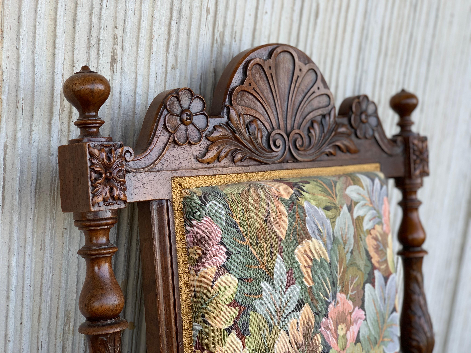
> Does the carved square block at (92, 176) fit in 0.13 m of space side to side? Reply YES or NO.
YES
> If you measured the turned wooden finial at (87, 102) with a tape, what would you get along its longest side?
0.074 m end to end.
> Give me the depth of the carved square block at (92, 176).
0.640 m, roughly.
